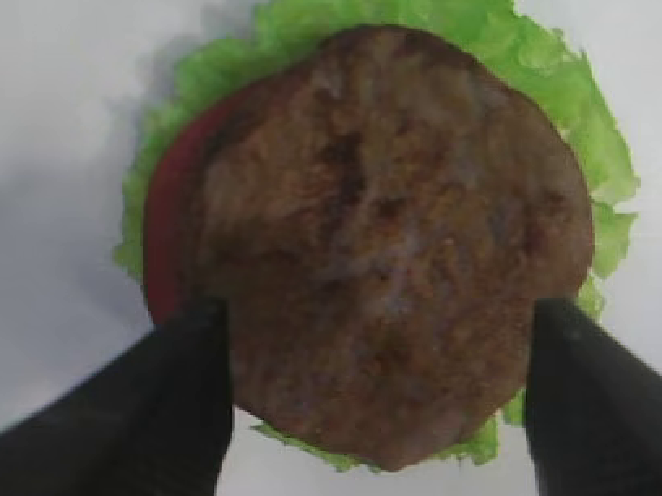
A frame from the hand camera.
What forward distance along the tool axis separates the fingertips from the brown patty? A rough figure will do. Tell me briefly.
Looks like 0.05m.

